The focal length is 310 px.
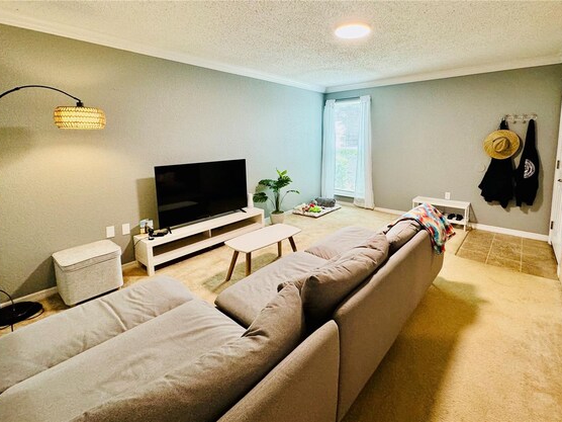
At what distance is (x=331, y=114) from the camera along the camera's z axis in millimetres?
6000

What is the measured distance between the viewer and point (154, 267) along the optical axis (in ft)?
10.9

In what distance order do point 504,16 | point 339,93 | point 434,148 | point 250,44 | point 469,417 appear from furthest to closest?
point 339,93
point 434,148
point 250,44
point 504,16
point 469,417

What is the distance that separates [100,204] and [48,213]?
0.44m

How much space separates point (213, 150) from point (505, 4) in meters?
3.32

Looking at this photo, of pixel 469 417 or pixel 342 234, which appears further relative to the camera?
pixel 342 234

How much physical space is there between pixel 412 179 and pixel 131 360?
4.97 meters

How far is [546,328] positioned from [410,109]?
3815 mm

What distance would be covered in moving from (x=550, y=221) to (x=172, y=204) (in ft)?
15.9

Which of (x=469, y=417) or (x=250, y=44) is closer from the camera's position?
(x=469, y=417)

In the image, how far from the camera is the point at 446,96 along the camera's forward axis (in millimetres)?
4622

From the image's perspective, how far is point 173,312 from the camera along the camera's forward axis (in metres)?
1.80

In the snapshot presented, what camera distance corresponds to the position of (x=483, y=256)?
3.55 m

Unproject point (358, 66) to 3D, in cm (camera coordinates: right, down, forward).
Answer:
(108, -200, 421)

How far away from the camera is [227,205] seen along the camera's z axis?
13.8 ft

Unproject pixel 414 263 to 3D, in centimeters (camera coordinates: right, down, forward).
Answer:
(90, 35, 202)

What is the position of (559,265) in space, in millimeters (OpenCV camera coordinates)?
(2858, 560, 3026)

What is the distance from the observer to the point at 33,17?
2564 millimetres

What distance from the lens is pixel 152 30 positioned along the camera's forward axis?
9.42 feet

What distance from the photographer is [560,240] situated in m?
3.17

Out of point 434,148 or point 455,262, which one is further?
point 434,148

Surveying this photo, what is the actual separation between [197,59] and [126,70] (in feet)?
2.87

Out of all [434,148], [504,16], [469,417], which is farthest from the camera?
[434,148]
